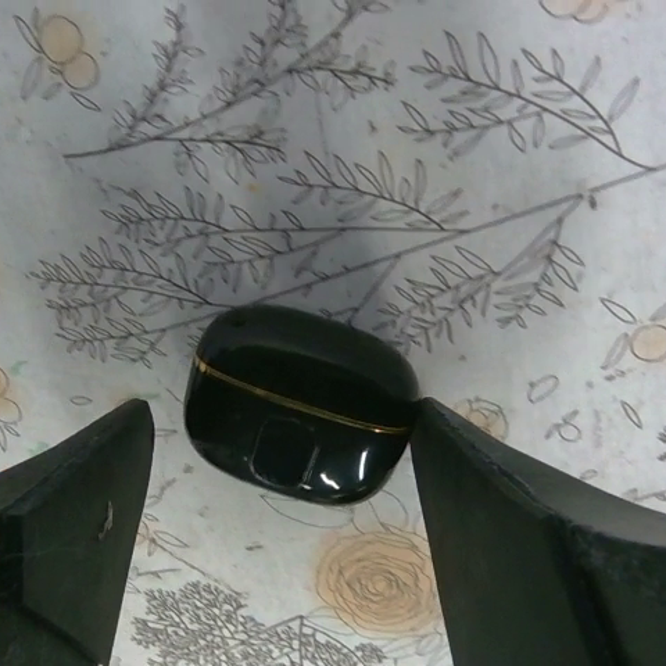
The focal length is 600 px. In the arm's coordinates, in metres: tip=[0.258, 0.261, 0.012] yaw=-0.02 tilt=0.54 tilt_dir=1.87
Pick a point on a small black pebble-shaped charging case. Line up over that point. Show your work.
Small black pebble-shaped charging case: pixel (301, 396)
Going straight down, the gripper lands at: (281, 413)
Gap right in the picture ≈ 0.007 m
Gap up in the picture ≈ 0.013 m
Picture right, in the arm's axes = (cos(yaw), sin(yaw)) = (cos(-0.02), sin(-0.02)) = (1.000, -0.020)
Picture up, in the arm's axes = (-sin(yaw), cos(yaw)) = (0.020, 1.000)
Move = gap right × picture right + gap up × picture up = 0.007 × (1.000, -0.020) + 0.013 × (0.020, 1.000) = (0.007, 0.013) m
Target = tip + move = (0.258, 0.261) + (0.007, 0.013) = (0.265, 0.274) m
Distance to move = √(0.007² + 0.013²) = 0.015 m
Lined up before the move (within 0.02 m)? 0.015 < 0.02, so yes
